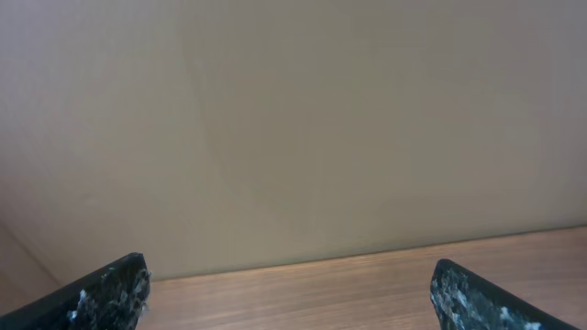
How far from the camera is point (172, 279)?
25.71 inches

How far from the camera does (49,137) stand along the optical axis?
18.19 inches

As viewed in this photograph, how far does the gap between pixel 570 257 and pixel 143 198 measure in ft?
2.651

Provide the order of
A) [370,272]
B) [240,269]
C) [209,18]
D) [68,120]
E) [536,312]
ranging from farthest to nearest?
[240,269]
[370,272]
[68,120]
[209,18]
[536,312]

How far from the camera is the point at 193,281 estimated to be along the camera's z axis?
0.638 m

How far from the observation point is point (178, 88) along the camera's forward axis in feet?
1.405

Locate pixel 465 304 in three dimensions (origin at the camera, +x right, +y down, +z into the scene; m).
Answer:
(0.046, 0.037, 0.078)

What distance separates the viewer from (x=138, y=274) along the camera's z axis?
0.089m

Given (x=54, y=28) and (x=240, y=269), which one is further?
(x=240, y=269)

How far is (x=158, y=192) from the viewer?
0.530 meters

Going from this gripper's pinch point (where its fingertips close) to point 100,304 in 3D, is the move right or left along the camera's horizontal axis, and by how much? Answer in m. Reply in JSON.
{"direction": "left", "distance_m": 0.047}

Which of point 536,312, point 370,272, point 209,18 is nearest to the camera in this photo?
point 536,312

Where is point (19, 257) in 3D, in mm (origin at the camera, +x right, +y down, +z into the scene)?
(-527, 176, 565)

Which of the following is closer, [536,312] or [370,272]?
[536,312]

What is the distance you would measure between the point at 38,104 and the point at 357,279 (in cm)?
61.3

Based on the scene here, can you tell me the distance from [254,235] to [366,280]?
239 mm

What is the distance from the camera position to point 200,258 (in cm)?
63.4

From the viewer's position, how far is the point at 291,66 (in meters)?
0.417

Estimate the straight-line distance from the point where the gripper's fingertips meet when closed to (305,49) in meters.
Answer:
0.365

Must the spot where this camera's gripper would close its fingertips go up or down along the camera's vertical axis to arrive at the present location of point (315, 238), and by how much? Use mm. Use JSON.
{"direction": "down", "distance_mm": 117}

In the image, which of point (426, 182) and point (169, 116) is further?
point (426, 182)

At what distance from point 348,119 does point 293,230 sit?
25.6 cm

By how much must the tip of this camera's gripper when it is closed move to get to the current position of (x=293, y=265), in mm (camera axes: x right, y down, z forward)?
(-1, 181, 544)

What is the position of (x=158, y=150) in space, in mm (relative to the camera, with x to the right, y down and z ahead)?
(-222, -24, 484)

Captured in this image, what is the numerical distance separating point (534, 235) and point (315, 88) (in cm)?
56.3

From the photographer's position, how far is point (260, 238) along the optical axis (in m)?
0.608

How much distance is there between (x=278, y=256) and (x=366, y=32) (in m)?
0.466
